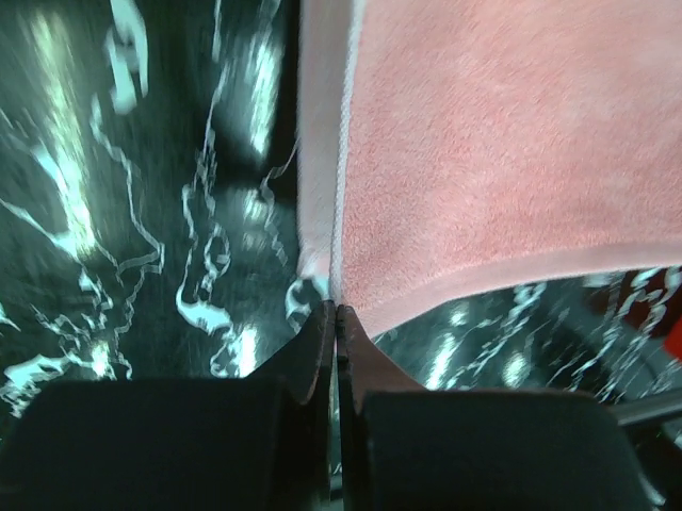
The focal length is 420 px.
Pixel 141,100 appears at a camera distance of 0.150 m.
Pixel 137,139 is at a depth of 0.156 m.
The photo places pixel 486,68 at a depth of 0.166 m.
